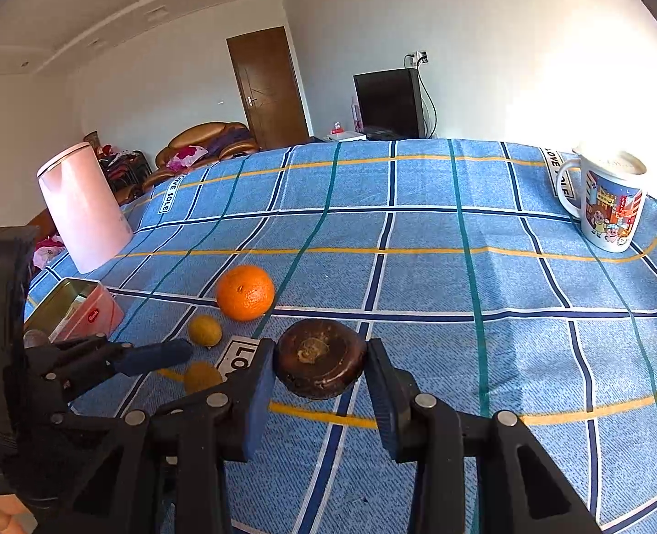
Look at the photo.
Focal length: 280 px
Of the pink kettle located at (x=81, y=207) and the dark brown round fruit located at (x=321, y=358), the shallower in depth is the dark brown round fruit.
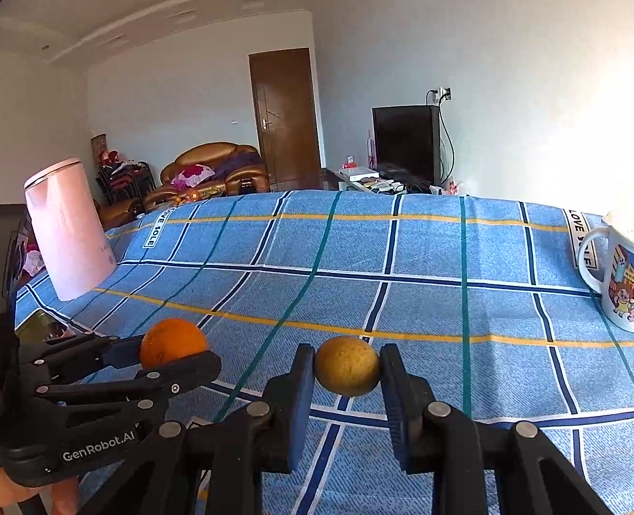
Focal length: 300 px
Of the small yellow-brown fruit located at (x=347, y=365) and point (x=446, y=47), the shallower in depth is the small yellow-brown fruit located at (x=347, y=365).
